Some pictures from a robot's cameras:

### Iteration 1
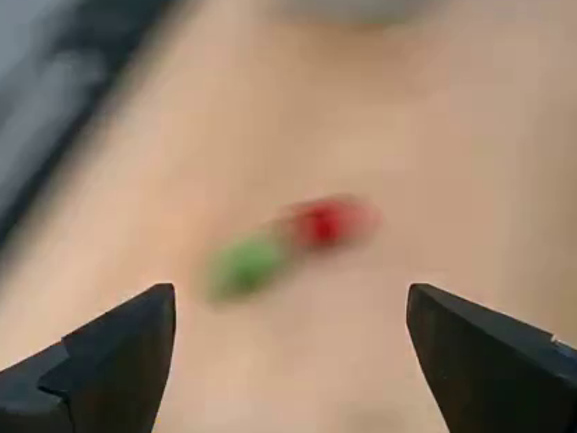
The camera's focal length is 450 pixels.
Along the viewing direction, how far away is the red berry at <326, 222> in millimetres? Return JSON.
{"estimate_mm": 260}
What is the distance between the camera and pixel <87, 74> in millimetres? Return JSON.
{"estimate_mm": 362}
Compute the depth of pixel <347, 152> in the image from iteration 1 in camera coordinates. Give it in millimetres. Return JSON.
{"estimate_mm": 305}

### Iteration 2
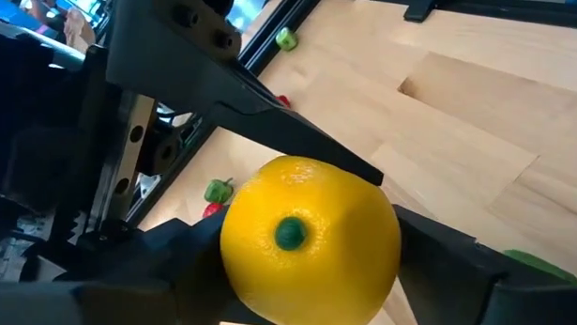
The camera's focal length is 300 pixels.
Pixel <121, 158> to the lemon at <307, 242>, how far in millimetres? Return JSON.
{"estimate_mm": 79}
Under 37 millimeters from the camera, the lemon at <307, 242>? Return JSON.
{"estimate": false}
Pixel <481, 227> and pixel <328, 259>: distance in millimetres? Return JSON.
{"estimate_mm": 167}

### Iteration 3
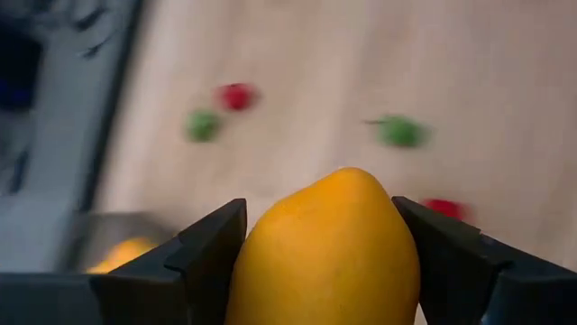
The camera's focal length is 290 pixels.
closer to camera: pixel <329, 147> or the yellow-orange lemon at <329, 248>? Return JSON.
{"estimate": "yellow-orange lemon at <329, 248>"}

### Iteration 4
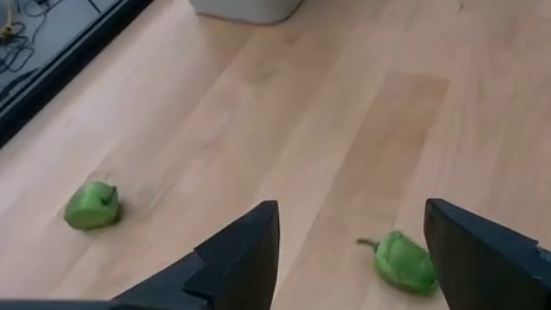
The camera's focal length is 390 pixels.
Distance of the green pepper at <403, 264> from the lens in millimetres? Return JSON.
{"estimate_mm": 193}
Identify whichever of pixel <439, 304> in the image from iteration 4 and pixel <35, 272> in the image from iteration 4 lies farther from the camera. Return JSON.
{"estimate": "pixel <35, 272> in the image from iteration 4"}
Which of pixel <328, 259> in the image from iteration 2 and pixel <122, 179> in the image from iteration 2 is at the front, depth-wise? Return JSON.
{"estimate": "pixel <328, 259> in the image from iteration 2"}
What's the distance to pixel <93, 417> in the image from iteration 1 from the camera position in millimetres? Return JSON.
{"estimate_mm": 61}
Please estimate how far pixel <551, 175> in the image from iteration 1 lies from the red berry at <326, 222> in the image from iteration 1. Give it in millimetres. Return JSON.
{"estimate_mm": 143}
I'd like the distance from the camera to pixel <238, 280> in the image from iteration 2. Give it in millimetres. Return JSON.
{"estimate_mm": 74}
